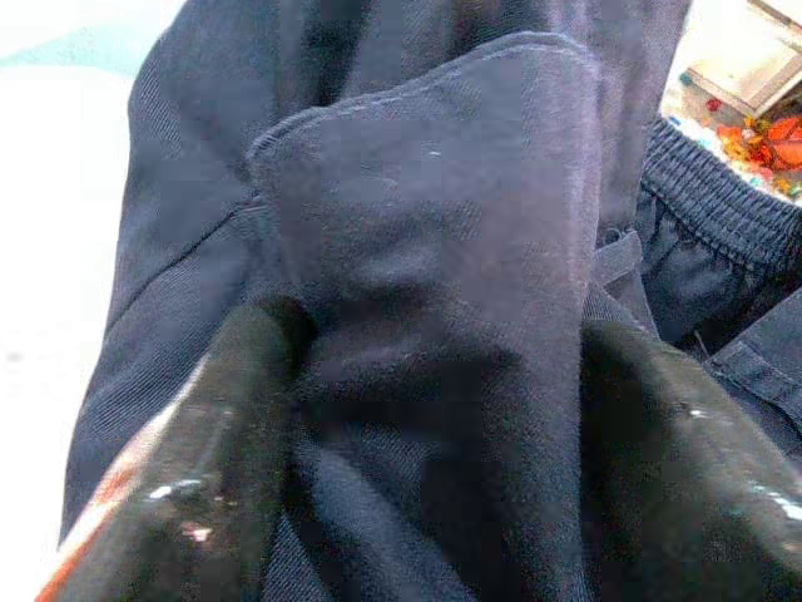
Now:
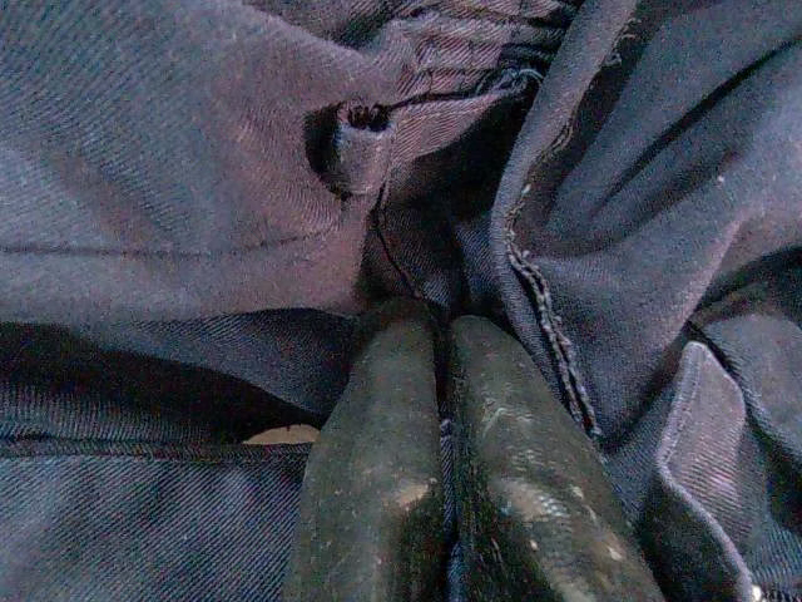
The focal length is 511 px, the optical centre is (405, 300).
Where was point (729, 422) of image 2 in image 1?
out of view
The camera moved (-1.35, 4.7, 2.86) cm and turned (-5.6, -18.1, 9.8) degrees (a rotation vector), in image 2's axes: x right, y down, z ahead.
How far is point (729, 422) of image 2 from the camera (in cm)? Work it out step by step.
In image 1: out of view, so can't triangulate
Depth ~ 7.8 cm
